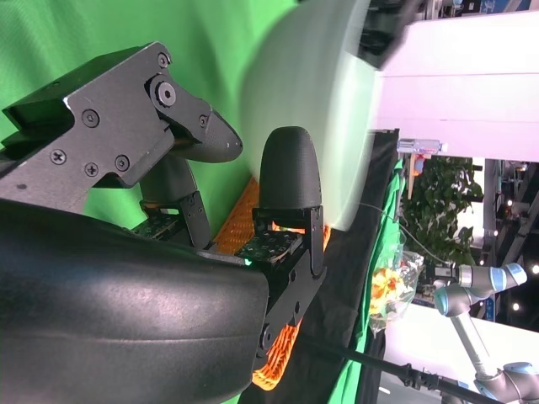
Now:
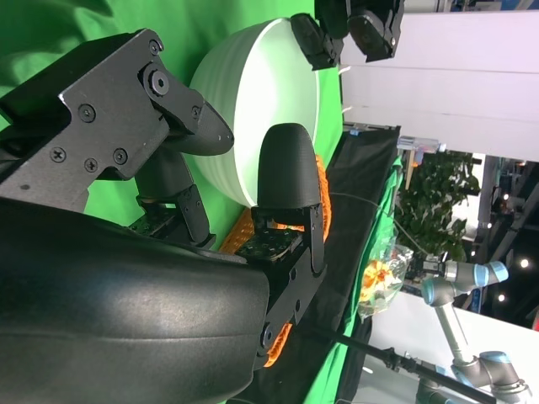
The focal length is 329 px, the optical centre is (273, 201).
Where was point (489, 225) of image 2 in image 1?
[496, 233]
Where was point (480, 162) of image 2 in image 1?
[481, 168]
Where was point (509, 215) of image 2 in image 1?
[514, 220]
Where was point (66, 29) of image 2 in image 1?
out of view
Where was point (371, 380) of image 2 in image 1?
[389, 401]
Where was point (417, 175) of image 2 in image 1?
[418, 185]
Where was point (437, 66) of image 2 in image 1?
[430, 72]
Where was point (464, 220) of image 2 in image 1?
[470, 228]
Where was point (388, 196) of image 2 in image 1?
[392, 200]
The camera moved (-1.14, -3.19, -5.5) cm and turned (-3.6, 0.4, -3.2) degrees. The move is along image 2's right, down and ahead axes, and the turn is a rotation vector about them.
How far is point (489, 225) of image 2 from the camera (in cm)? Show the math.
In image 1: (496, 233)
Lens distortion: small
With the camera's turn undone = (496, 233) rotated by (3.6, -0.4, 3.2) degrees = (490, 224)
Disparity in x = 490 - 489 = 1 px, too small to triangulate
Depth by eye ≈ 581.4 cm
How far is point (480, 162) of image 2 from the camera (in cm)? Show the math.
In image 1: (481, 168)
Lens distortion: small
With the camera's turn undone = (481, 168) rotated by (3.6, -0.4, 3.2) degrees = (481, 159)
Disparity in y = 159 - 162 = -3 px, too small to triangulate
Depth by eye ≈ 525.1 cm
